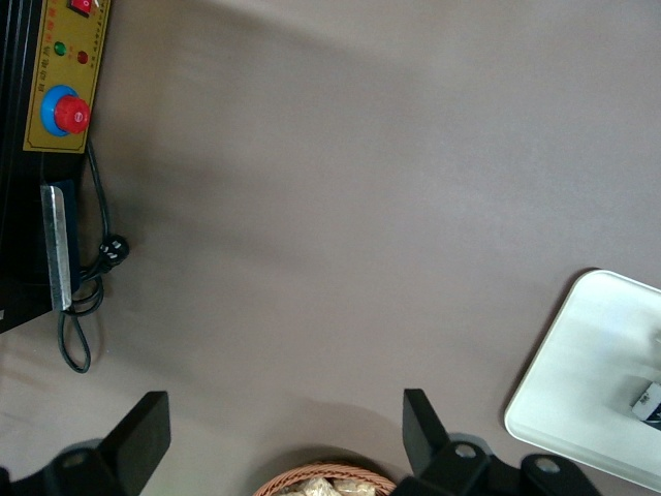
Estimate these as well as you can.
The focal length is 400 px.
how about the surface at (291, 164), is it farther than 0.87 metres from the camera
Nope
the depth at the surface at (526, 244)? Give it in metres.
0.506 metres
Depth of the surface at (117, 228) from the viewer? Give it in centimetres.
53.6 centimetres
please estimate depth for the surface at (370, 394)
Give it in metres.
0.561 metres
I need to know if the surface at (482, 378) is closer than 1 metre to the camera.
Yep
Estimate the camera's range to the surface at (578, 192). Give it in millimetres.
491 millimetres
